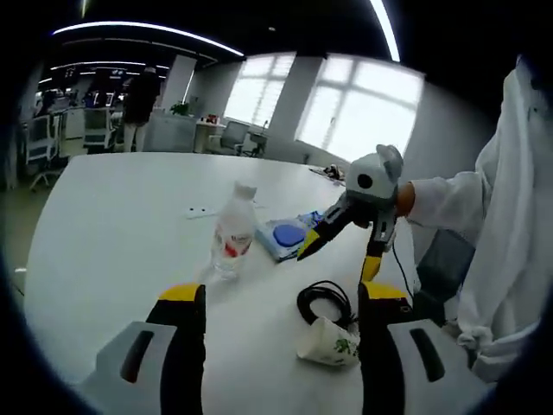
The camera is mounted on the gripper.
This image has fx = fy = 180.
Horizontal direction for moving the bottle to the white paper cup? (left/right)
right
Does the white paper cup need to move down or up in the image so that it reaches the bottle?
up
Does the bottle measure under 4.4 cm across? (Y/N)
N
